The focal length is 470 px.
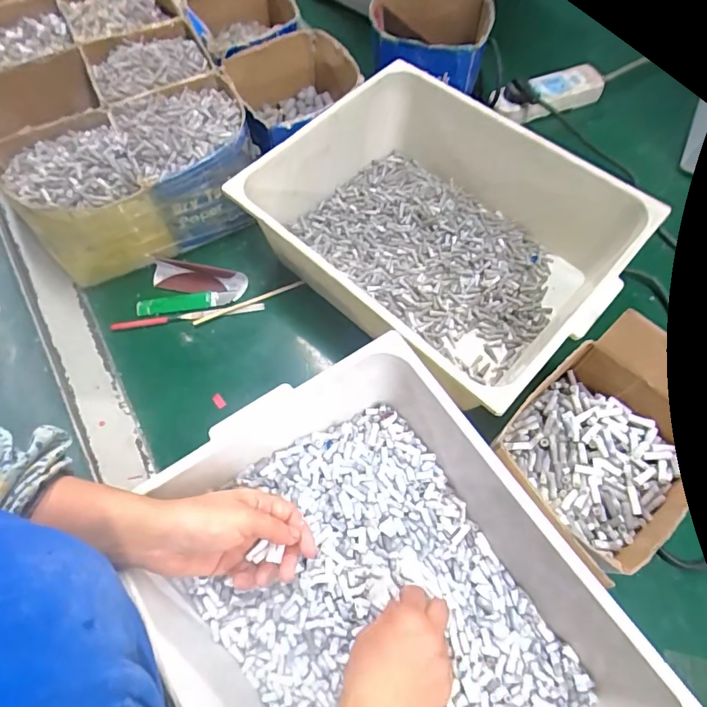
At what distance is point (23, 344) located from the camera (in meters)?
0.571

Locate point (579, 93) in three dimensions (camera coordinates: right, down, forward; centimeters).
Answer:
(32.8, -37.7, 68.7)

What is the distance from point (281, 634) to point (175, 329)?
1.134 ft

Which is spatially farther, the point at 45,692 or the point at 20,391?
the point at 20,391

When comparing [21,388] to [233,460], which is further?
[21,388]

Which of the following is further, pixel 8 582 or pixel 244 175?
pixel 244 175

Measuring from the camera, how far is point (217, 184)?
0.540 meters

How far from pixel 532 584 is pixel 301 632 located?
0.211 metres

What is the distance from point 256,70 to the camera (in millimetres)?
628

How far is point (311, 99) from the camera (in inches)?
26.12

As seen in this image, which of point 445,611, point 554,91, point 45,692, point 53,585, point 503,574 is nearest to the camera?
point 45,692

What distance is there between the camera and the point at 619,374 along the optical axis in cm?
40.6

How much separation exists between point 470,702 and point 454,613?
0.214 feet

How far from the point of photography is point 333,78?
0.627 meters

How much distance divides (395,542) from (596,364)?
246mm

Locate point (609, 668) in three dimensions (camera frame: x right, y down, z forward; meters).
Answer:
(0.209, 0.258, 0.387)

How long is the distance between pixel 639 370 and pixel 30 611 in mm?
422

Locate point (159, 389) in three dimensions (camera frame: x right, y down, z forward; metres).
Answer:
(-0.217, 0.040, 0.529)

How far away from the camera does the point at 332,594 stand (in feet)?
1.375

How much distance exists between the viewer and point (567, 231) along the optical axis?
0.564 m

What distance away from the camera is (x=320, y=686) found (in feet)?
1.319

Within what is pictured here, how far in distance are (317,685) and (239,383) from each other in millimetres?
296

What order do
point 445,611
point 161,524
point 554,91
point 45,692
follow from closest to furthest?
point 45,692 → point 161,524 → point 445,611 → point 554,91
